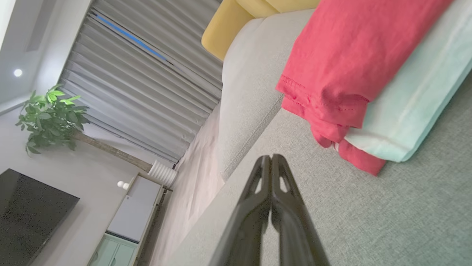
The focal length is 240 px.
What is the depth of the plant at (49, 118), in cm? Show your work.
Physical size ≈ 73.3 cm
Edge pixels: (17, 122), (83, 115)
Size in the image = √((83 − 17)² + (122 − 115)²) = 66 px
Distance = focal length × physical size / size in the image = 240 × 73.3 / 66 = 266.5 cm
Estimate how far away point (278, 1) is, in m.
1.156
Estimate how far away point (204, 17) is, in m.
3.219
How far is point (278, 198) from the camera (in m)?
0.079
